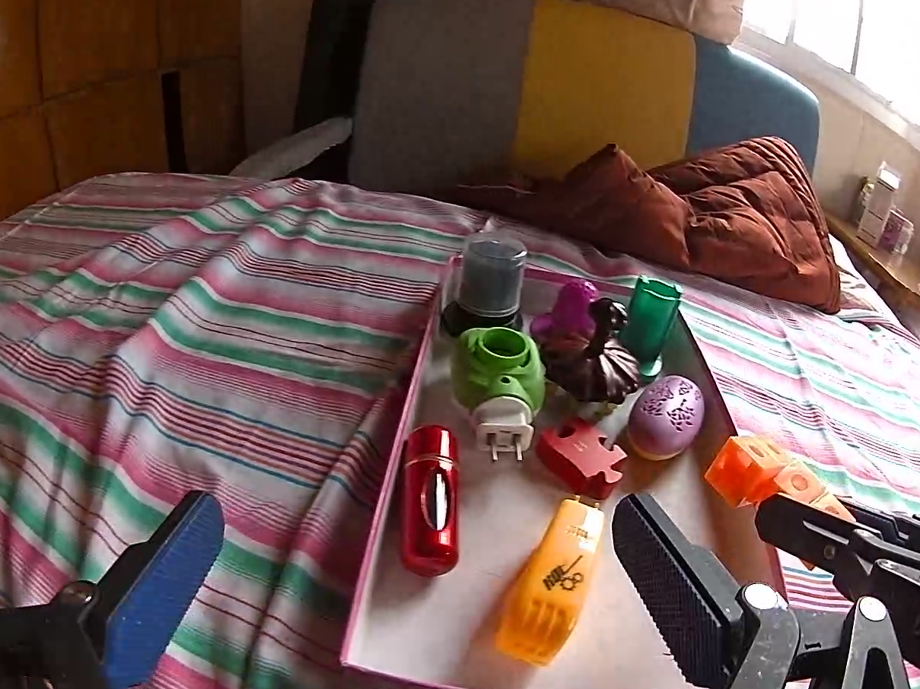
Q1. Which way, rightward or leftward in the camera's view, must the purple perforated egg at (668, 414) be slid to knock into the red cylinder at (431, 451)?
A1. Leftward.

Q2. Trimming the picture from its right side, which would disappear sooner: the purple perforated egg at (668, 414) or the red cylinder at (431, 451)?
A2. The purple perforated egg.

